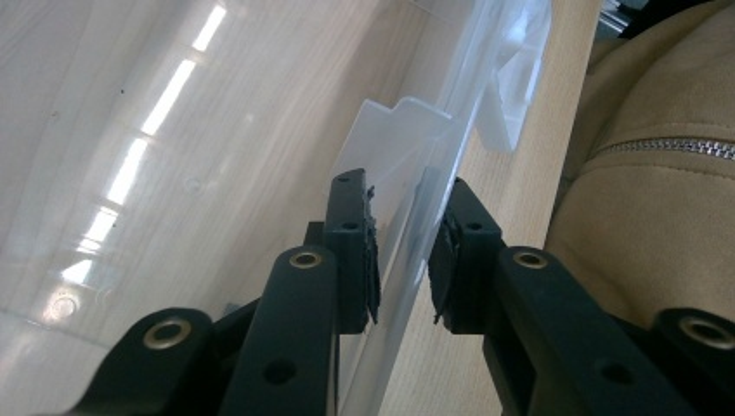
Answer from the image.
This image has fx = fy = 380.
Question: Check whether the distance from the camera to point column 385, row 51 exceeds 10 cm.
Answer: Yes.

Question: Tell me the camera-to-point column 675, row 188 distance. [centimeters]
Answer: Its depth is about 16.3 cm.

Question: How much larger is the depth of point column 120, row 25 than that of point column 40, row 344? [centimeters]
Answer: 2.9 cm.

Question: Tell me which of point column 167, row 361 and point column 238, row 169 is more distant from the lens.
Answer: That's point column 238, row 169.

